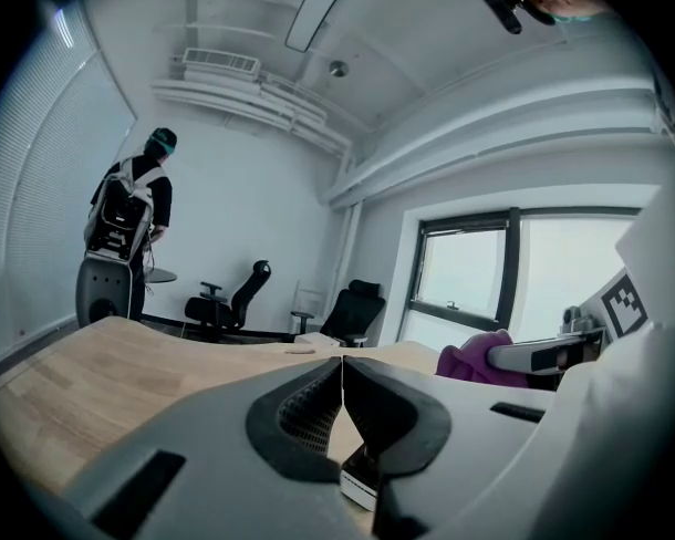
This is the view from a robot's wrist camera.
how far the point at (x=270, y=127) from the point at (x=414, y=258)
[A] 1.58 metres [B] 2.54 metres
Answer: [B] 2.54 metres
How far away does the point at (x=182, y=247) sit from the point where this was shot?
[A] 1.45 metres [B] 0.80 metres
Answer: [A] 1.45 metres
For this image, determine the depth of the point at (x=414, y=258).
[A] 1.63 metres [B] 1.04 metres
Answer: [A] 1.63 metres
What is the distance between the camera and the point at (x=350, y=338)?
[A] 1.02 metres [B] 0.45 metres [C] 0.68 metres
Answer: [A] 1.02 metres
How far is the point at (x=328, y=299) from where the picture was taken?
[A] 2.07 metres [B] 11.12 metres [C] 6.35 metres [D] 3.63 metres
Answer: [A] 2.07 metres
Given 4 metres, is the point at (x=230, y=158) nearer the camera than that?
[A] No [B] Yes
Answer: [B] Yes
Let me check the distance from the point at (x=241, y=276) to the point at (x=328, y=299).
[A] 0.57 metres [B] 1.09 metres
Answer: [B] 1.09 metres
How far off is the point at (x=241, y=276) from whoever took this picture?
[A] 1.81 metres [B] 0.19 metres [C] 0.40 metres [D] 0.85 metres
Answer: [A] 1.81 metres
